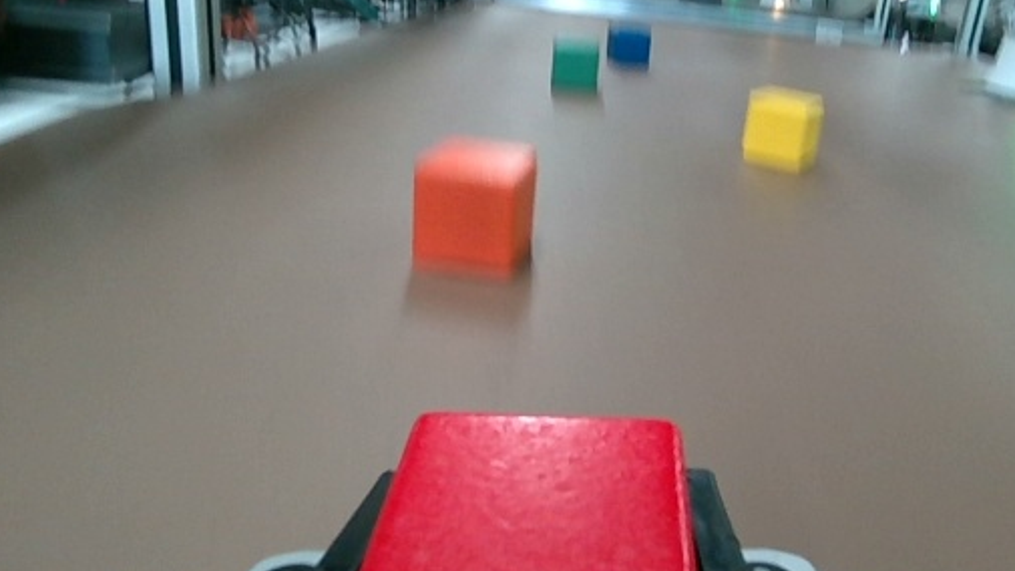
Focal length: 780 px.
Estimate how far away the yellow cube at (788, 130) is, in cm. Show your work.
Physical span: about 6.0 cm
Opposite edges: (745, 122), (819, 136)
Span in the image = sqrt((819 - 745)^2 + (136 - 122)^2) = 75 px
Distance = focal length * physical span / span in the image = 780 * 6.0 / 75 = 62.4 cm
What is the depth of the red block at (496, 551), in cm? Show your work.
Physical span: about 4.8 cm
Opposite edges: (368, 551), (694, 551)
Span in the image = 694 - 368 = 326 px
Distance = focal length * physical span / span in the image = 780 * 4.8 / 326 = 11.5 cm
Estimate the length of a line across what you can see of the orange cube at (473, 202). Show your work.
Physical span: about 6.6 cm
Opposite edges: (468, 270), (478, 139)
Span in the image = sqrt((478 - 468)^2 + (270 - 139)^2) = 131 px
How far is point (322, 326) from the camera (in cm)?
30.9
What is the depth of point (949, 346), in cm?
35.2
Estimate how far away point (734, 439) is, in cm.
26.7
